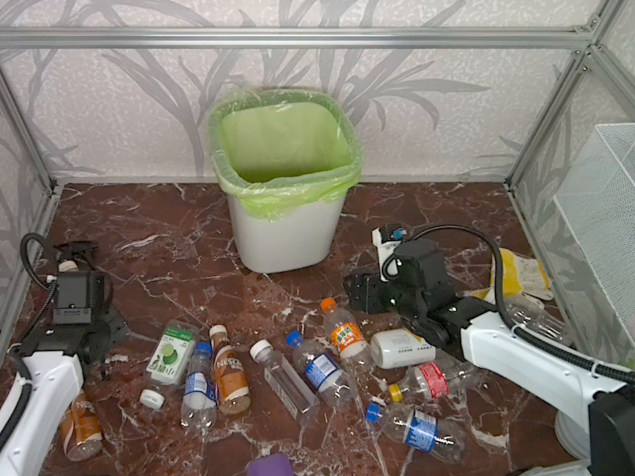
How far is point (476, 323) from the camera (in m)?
0.614
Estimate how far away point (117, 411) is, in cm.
87.5
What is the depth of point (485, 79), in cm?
108.0
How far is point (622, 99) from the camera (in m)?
0.893
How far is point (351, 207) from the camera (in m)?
1.203
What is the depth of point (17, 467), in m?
0.440
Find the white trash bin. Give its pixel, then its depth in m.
(291, 241), 1.035 m
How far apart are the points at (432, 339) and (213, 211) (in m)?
0.654
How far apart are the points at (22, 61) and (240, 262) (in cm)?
61.9
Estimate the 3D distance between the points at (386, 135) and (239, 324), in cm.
58.0
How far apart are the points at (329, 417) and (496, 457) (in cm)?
28.3
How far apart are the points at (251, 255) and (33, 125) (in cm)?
59.8
